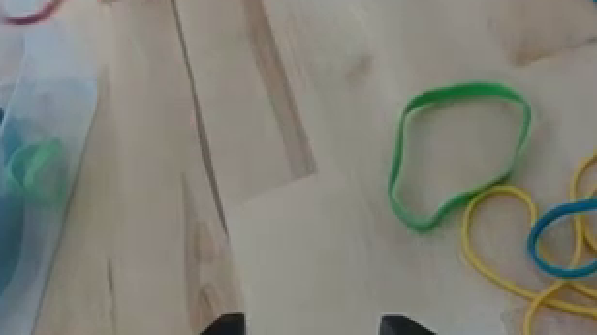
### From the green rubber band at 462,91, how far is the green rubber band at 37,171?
198 millimeters

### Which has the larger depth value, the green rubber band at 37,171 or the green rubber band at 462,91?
the green rubber band at 37,171

